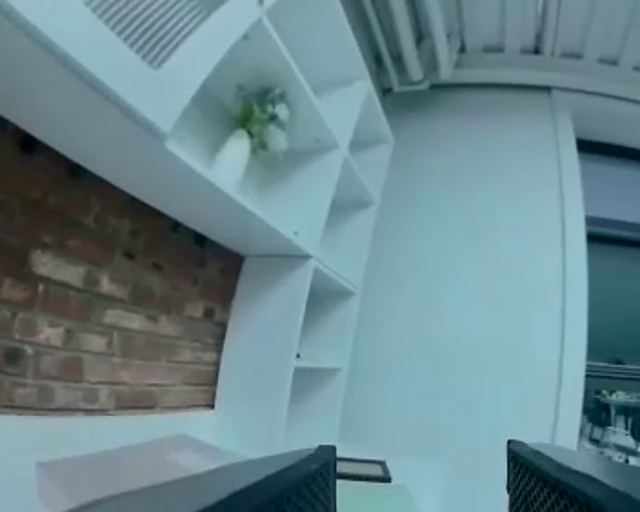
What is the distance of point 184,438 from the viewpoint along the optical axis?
504 millimetres

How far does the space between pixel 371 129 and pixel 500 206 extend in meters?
0.649

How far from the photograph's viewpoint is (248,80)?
61.7 cm

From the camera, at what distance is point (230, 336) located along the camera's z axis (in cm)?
72.6

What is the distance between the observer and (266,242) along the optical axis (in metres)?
0.658

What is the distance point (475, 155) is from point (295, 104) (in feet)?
3.320

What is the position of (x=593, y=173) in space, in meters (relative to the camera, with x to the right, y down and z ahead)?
(1.608, -0.631, 1.165)

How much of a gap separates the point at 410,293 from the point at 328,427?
2.039 feet

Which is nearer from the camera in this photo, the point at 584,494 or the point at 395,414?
the point at 584,494

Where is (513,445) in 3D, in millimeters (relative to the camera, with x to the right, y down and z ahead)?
(62, 65, 63)

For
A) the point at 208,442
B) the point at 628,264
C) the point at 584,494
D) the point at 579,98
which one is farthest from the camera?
the point at 579,98

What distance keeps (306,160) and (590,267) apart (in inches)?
59.40

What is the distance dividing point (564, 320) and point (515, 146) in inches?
36.67

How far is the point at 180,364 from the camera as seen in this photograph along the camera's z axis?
2.291ft

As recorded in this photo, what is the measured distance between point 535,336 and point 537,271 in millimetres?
279

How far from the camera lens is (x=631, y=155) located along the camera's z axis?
1064mm

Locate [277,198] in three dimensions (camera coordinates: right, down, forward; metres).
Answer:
(-0.118, -0.156, 0.798)

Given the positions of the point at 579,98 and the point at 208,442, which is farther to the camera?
the point at 579,98

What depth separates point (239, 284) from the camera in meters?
0.775

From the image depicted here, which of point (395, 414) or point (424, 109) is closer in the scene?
point (395, 414)

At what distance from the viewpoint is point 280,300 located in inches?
26.76

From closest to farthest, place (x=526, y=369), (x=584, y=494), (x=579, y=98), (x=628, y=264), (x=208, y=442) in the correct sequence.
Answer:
(x=584, y=494) < (x=208, y=442) < (x=526, y=369) < (x=628, y=264) < (x=579, y=98)

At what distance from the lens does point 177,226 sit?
715 millimetres
